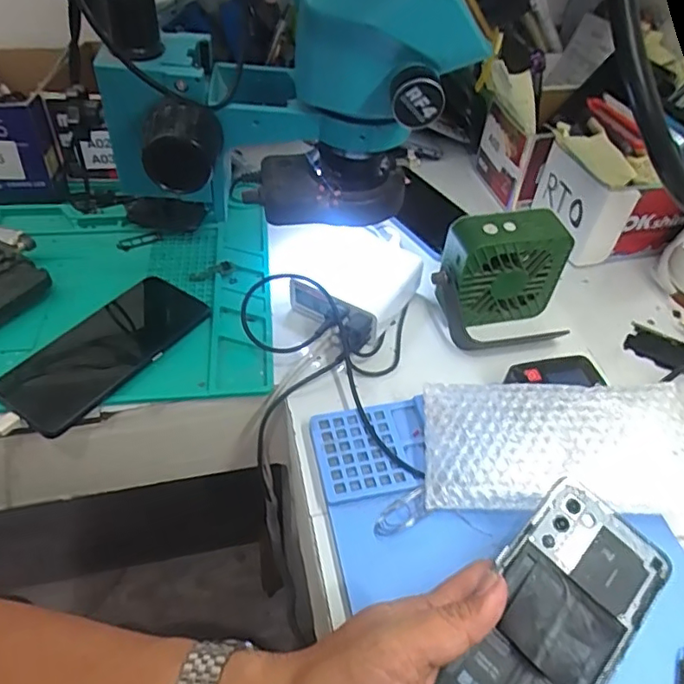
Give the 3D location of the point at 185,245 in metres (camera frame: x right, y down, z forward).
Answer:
(-0.152, -0.094, 0.553)

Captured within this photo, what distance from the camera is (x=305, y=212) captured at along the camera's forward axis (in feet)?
1.439

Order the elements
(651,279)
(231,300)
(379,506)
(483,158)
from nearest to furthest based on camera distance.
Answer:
(379,506) → (231,300) → (651,279) → (483,158)

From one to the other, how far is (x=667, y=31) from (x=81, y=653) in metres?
0.804

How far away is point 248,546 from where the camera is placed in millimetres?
1123

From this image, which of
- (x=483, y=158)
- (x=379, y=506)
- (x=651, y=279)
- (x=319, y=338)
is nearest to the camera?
(x=379, y=506)

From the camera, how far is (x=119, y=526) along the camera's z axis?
1.063 metres

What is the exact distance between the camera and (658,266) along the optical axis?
572mm

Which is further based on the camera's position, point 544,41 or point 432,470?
point 544,41

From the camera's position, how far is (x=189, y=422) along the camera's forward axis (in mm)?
462

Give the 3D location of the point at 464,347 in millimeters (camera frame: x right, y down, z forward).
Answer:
(105, 5, 489)

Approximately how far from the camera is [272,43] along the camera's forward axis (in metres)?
0.653

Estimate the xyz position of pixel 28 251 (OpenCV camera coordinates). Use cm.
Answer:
(-29.1, -8.4, 52.8)

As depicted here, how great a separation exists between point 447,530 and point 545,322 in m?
0.236

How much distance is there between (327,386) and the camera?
45.9 cm

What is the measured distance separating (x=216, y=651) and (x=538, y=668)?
16.1 centimetres

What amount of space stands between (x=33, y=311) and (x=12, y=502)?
0.539ft

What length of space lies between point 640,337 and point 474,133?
312 millimetres

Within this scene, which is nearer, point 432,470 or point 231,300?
point 432,470

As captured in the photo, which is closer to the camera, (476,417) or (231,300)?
(476,417)

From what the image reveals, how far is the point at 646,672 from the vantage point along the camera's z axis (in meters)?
0.324

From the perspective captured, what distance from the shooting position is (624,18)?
1.207 feet

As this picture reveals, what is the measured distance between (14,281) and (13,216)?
123mm
